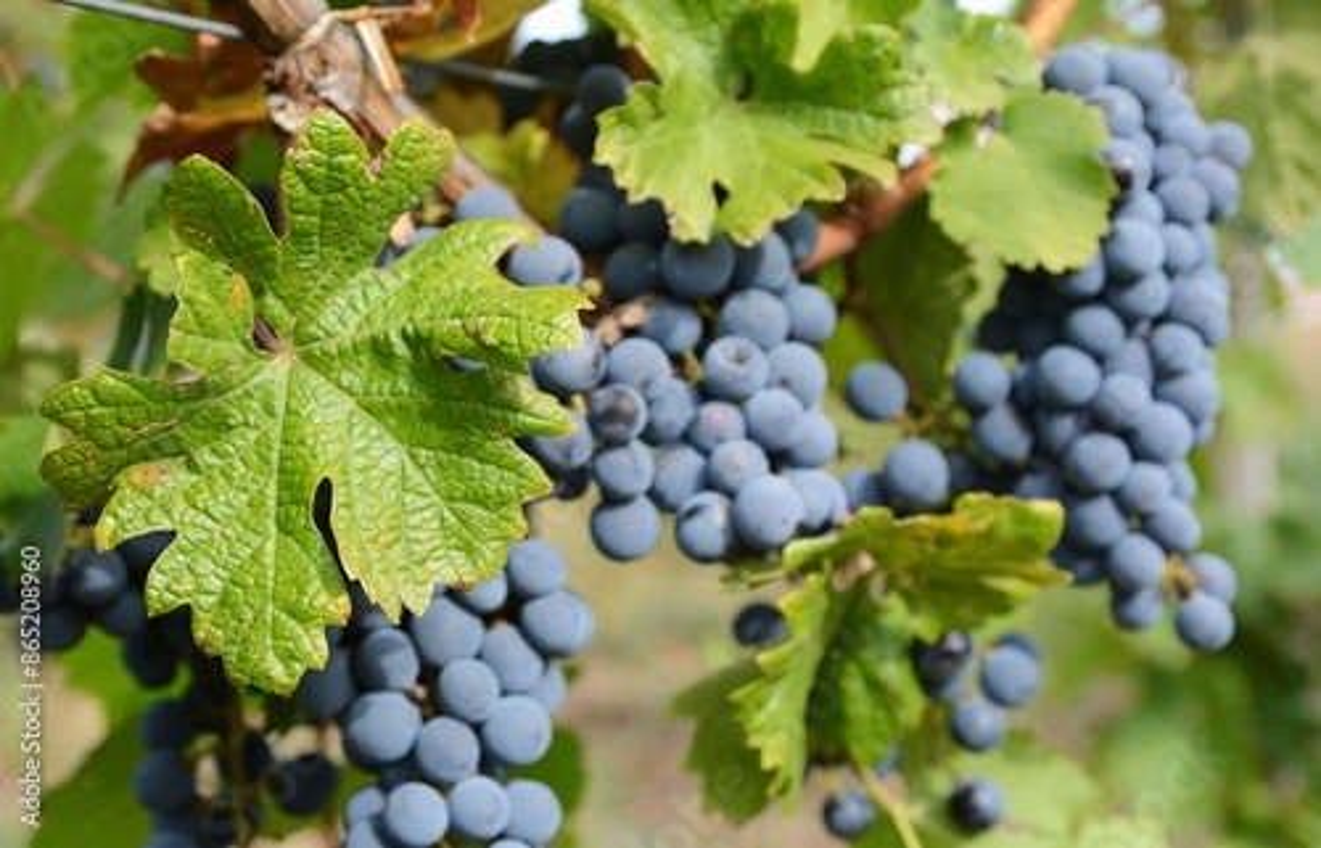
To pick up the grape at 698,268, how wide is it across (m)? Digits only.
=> 0.013
